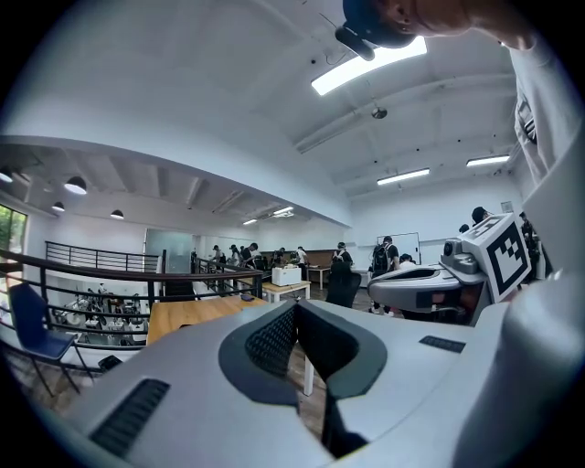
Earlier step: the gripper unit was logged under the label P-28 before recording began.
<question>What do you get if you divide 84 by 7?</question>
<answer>Dividing 84 by 7 gives 12.</answer>
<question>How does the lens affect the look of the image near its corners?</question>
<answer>The view is strongly curved like a fisheye, and the corners are dark.</answer>
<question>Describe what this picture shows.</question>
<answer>A wide-angle view from a gripper shows a large white room with railings, tables, a chair, and several people working in the background.</answer>
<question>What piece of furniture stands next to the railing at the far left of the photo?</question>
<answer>A dark blue chair</answer>
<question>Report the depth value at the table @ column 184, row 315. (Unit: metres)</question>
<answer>It's 0.75 m away.</answer>
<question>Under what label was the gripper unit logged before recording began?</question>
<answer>It was logged under the label P-28.</answer>
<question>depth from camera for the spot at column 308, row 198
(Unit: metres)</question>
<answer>Maybe 2.76 m.</answer>
